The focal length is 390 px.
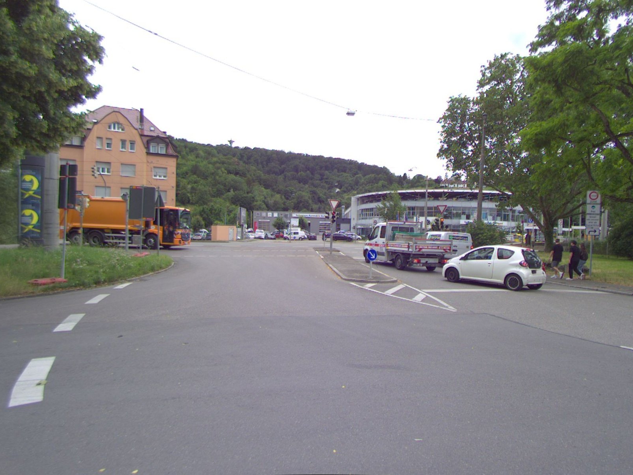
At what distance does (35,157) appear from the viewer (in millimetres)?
21014

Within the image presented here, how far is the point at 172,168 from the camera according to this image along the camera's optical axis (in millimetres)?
56512

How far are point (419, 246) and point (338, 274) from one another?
5.37 m

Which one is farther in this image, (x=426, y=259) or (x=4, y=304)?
(x=426, y=259)

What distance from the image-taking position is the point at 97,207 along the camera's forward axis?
2649cm

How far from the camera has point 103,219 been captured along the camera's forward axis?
87.0 ft

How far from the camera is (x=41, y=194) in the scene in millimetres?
16962

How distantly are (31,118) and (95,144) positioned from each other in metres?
48.5

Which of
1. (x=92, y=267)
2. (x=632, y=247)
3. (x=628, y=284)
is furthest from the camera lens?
(x=632, y=247)

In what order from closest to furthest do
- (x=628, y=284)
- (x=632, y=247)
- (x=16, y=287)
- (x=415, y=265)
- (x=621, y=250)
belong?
(x=16, y=287) → (x=628, y=284) → (x=415, y=265) → (x=632, y=247) → (x=621, y=250)

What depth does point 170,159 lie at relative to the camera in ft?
185

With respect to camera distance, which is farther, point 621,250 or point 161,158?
point 161,158

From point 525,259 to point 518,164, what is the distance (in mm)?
21240

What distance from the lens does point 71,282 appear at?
1128cm

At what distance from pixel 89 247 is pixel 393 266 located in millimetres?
13619

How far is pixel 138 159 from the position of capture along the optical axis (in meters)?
54.5

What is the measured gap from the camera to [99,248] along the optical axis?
17.6 metres

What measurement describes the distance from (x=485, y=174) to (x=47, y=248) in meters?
35.7

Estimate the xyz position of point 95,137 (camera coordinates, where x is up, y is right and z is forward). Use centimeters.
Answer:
(1284, -2947, 5276)

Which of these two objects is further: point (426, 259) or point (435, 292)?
point (426, 259)

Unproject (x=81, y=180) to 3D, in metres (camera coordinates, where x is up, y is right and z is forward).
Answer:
(7.19, -30.95, 52.21)

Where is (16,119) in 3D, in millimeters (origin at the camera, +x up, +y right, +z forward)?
(2964, -7859, 10430)

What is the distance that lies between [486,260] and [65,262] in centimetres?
1474
